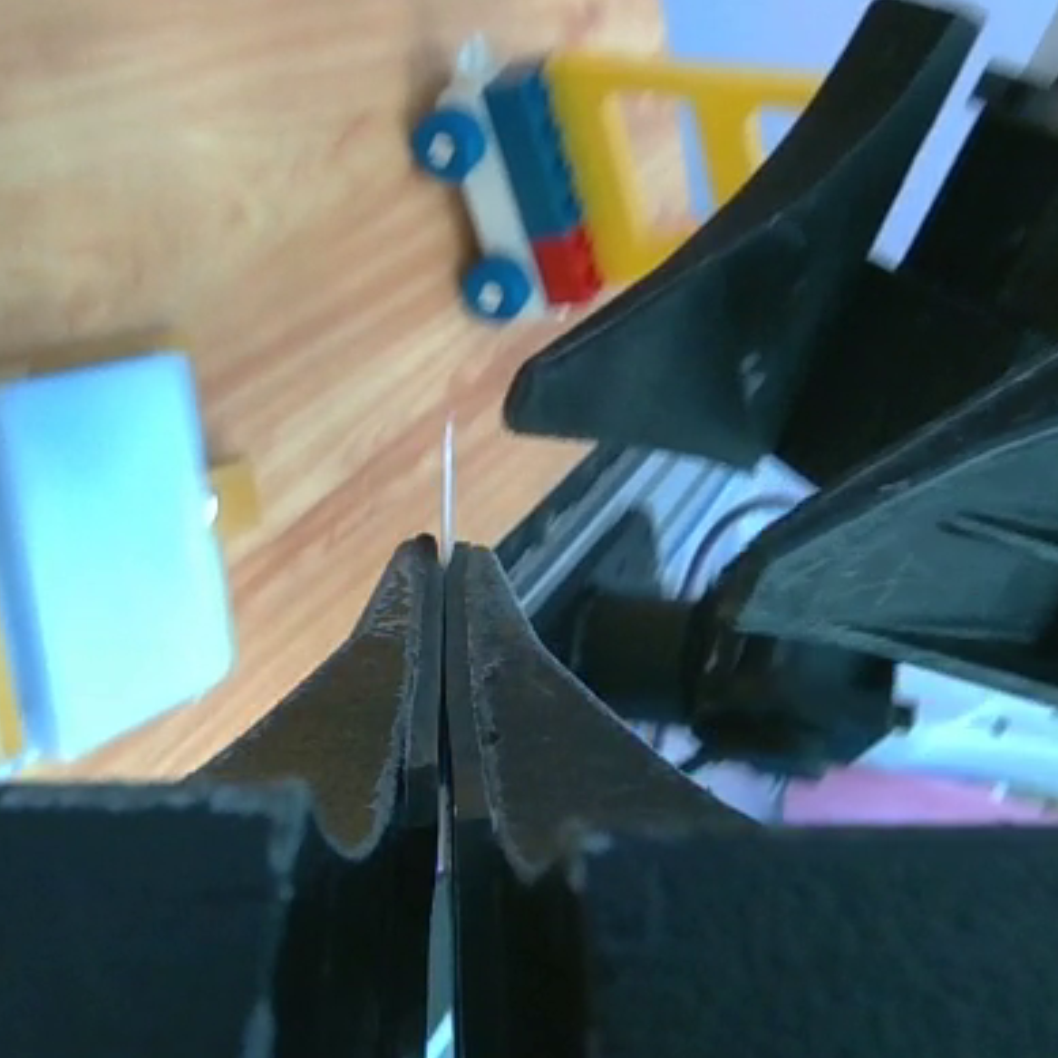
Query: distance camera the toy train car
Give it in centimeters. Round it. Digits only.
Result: 45
